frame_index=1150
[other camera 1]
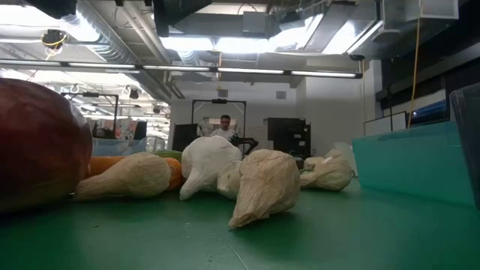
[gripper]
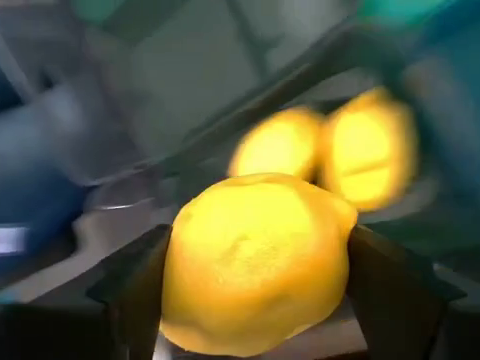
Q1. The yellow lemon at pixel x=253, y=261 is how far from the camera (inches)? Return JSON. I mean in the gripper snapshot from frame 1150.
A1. {"value_in": 3.3}

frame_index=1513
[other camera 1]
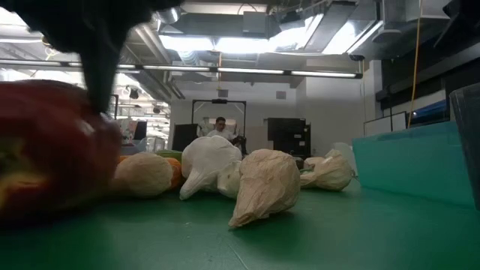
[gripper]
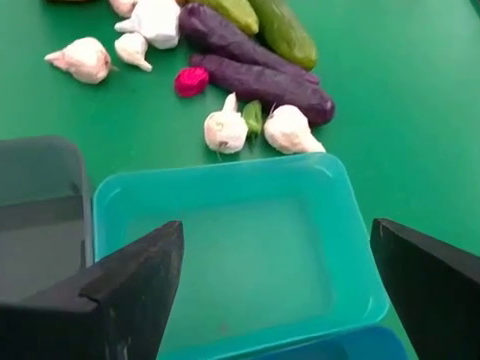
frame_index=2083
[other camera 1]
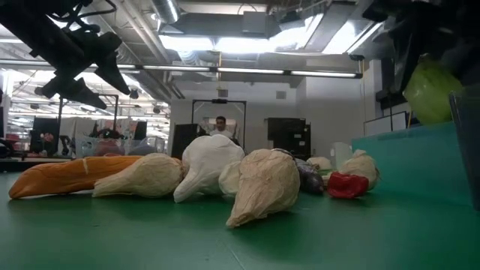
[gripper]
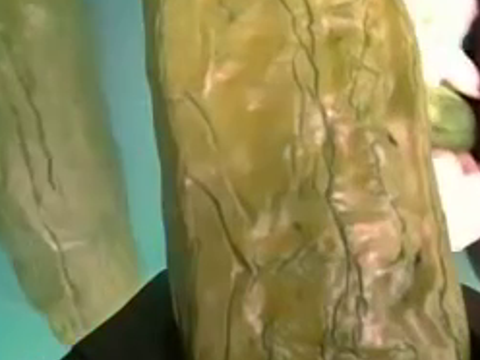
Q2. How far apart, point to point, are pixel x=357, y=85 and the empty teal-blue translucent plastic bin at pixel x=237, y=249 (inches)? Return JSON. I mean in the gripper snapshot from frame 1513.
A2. {"value_in": 9.5}

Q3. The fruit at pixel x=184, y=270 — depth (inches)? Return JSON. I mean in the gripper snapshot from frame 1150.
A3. {"value_in": 3.4}

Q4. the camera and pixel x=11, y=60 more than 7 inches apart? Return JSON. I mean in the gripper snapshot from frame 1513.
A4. {"value": true}

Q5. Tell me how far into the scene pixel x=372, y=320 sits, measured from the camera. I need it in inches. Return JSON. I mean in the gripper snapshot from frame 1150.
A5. {"value_in": 3.6}

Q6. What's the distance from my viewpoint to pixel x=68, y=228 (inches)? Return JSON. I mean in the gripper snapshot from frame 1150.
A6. {"value_in": 21.3}

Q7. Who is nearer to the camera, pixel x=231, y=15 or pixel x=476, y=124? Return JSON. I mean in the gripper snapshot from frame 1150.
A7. {"value": "pixel x=476, y=124"}

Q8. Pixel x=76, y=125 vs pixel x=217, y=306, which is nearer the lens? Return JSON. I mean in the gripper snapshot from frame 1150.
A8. {"value": "pixel x=217, y=306"}

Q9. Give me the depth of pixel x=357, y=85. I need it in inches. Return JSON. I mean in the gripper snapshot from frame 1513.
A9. {"value_in": 14.9}

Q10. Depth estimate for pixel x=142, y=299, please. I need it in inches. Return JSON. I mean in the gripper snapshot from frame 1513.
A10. {"value_in": 2.9}

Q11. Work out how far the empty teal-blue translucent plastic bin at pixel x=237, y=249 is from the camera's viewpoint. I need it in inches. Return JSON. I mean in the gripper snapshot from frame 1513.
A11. {"value_in": 11.2}

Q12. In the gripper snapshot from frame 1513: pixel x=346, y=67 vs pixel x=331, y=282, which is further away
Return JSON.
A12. {"value": "pixel x=346, y=67"}

